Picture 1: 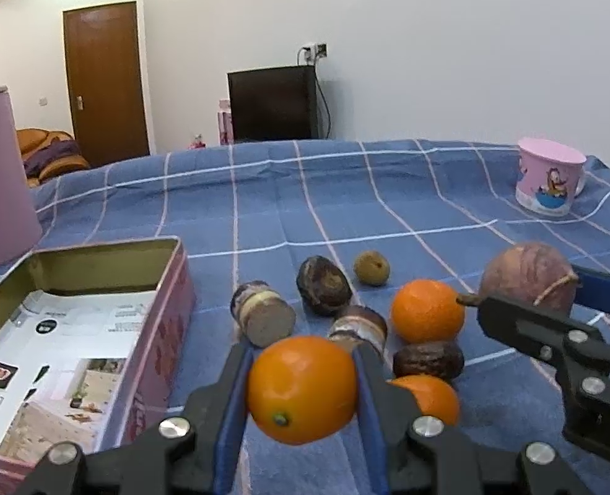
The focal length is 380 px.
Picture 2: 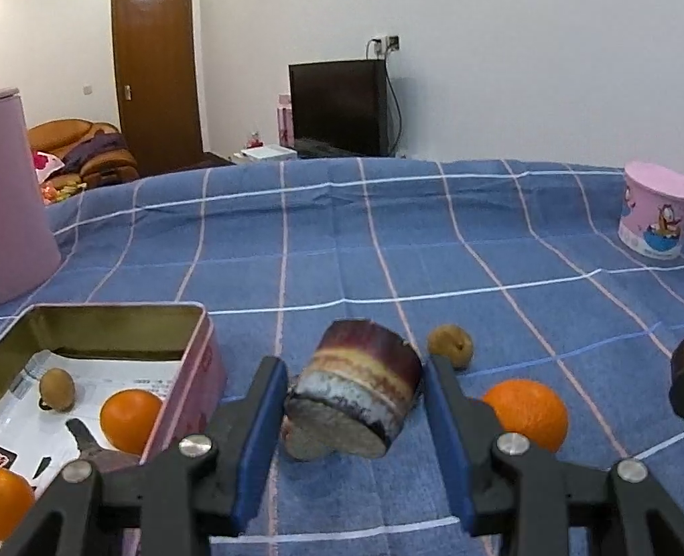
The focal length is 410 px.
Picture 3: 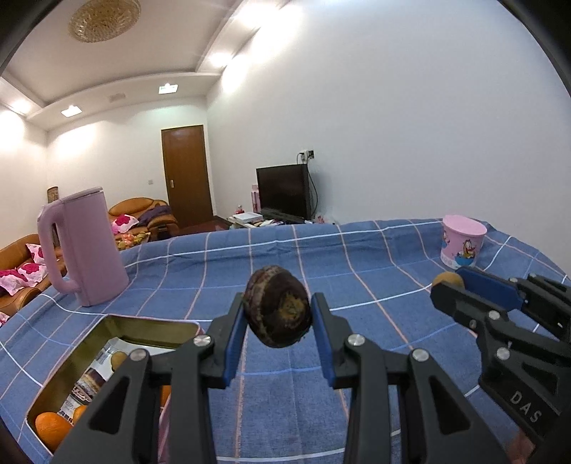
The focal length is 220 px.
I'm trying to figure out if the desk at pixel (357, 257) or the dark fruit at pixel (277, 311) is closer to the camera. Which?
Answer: I'd say the dark fruit.
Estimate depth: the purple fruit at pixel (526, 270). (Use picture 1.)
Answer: 13.4 centimeters.
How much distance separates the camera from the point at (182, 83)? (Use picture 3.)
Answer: 278.5 centimeters or so.
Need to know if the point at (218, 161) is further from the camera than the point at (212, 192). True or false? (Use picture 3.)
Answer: false
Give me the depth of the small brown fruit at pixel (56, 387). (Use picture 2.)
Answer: I'd say 20.1 centimeters.
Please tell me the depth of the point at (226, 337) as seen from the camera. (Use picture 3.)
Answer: Estimated at 8.1 centimeters.
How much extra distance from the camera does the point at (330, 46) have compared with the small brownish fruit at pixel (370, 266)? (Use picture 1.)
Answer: My estimate is 132.7 centimeters.
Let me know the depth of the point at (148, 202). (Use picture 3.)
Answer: It's about 335.1 centimeters away.
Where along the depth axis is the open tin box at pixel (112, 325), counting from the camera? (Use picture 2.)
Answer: Close to 24.1 centimeters.
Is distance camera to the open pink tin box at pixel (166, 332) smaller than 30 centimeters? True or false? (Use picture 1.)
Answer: true
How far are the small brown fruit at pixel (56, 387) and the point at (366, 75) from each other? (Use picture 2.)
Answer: Looks like 165.5 centimeters.
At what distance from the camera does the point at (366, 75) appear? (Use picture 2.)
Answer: It's 155.6 centimeters away.
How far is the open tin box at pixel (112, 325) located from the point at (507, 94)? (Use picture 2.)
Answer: Approximately 135.2 centimeters.
